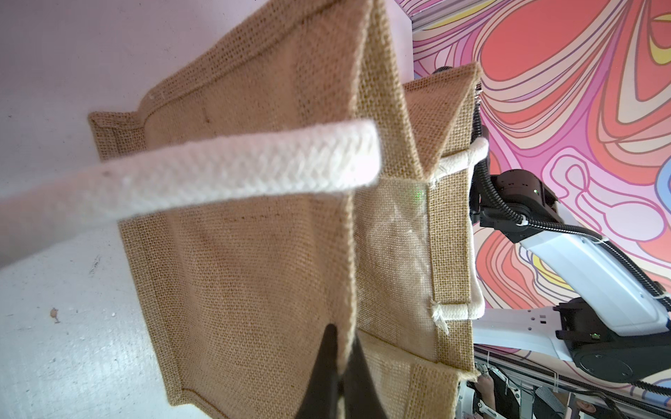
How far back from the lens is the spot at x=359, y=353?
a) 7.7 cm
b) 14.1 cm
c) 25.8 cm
a
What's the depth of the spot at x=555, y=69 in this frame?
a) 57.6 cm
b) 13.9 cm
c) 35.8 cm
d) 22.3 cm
a
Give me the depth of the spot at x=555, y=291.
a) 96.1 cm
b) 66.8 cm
b
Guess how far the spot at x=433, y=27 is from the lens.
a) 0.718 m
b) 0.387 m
a
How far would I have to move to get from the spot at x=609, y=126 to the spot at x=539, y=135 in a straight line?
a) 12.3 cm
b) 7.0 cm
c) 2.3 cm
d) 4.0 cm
a
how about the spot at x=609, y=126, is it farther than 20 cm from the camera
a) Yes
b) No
a
